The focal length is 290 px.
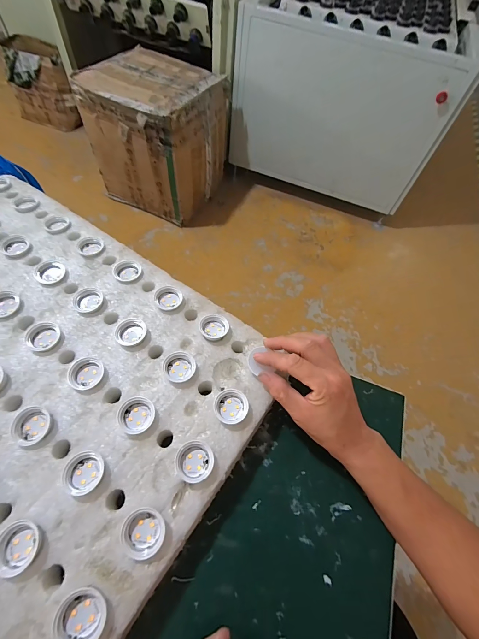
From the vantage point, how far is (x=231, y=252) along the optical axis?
1547 mm

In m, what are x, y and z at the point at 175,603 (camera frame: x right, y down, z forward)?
(-0.054, 0.241, 0.247)

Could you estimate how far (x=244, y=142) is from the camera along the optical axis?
1698 mm

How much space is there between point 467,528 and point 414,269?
5.761 feet

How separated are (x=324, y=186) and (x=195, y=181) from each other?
31.29 inches

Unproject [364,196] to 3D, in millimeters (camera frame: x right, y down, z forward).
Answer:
(719, -711, 1676)

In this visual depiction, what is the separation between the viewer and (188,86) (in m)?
1.258

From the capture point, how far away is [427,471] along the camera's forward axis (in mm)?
1034

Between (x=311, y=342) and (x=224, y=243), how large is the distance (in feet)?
4.459

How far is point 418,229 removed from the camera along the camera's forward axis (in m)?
1.726

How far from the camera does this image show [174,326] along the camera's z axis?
0.345 metres

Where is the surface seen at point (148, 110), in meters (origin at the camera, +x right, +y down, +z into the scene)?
(-0.360, -0.830, 1.157)

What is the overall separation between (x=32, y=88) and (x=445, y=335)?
2926 mm

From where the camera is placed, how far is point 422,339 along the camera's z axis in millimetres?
1374

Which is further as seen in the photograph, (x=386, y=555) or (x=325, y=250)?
(x=325, y=250)

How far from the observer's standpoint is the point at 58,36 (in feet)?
5.710

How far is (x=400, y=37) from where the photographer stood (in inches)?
50.72

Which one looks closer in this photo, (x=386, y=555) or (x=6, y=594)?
(x=6, y=594)

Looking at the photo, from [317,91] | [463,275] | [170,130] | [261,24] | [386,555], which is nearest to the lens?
[386,555]

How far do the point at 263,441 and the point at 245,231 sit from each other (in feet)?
4.802

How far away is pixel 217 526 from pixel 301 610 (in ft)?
0.314

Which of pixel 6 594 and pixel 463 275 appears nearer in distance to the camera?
pixel 6 594

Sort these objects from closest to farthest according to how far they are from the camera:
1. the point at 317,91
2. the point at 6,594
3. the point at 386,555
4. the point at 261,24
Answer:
1. the point at 6,594
2. the point at 386,555
3. the point at 261,24
4. the point at 317,91
